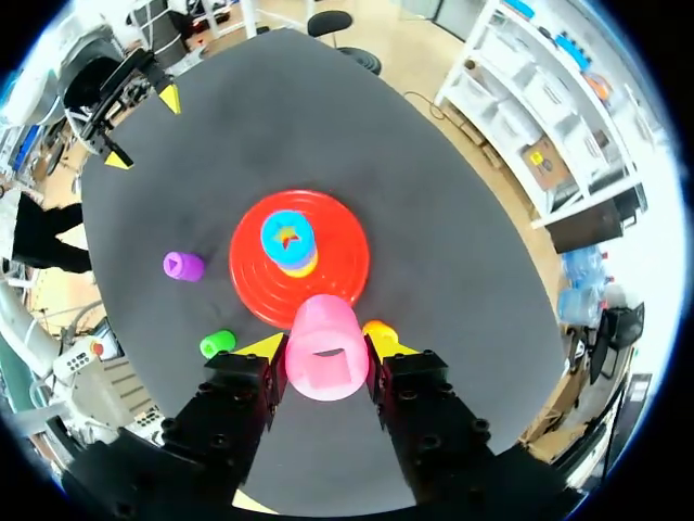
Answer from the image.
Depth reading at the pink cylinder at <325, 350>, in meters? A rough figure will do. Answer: About 0.09 meters from the camera.
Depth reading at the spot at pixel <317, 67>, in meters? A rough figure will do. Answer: About 0.34 meters from the camera.
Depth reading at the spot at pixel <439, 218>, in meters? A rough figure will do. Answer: About 0.30 meters from the camera.
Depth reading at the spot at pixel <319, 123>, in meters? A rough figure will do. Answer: About 0.32 meters from the camera.
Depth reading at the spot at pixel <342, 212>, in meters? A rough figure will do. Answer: About 0.27 meters from the camera.
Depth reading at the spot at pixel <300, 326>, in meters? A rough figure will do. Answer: About 0.11 meters from the camera.
